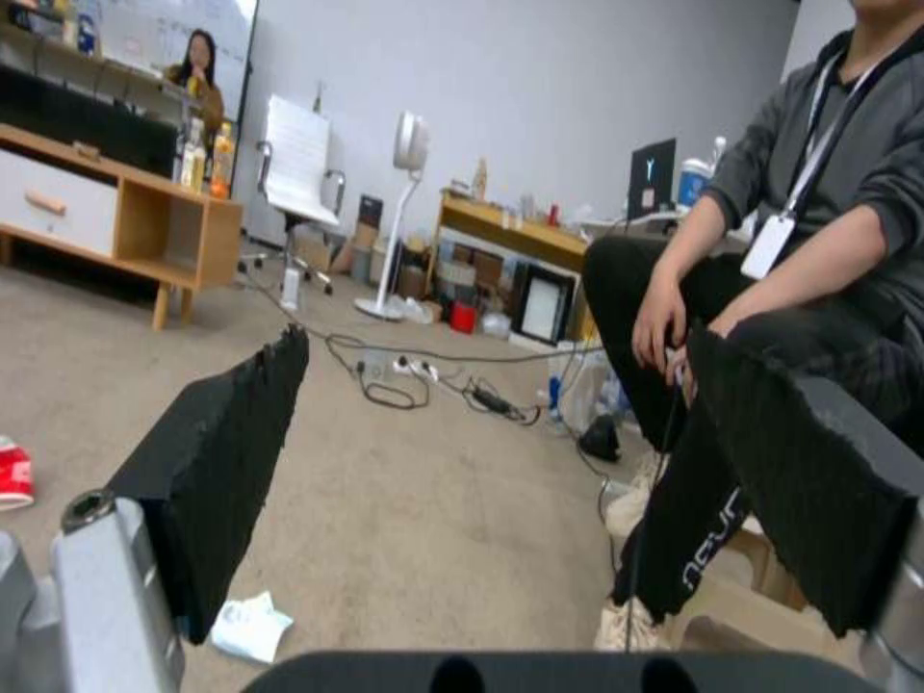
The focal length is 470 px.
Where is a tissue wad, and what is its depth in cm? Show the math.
Position in the image: (249, 626)
Edges: (237, 656), (269, 592)
Apparent size = √((269 - 237)² + (656 - 592)²) = 72 px
Actual size ≈ 10.4 cm
Depth = focal length · actual size / apparent size = 470 · 10.4 / 72 = 67.9 cm
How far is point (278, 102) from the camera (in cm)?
326.5
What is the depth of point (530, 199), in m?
3.999
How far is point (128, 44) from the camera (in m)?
2.717
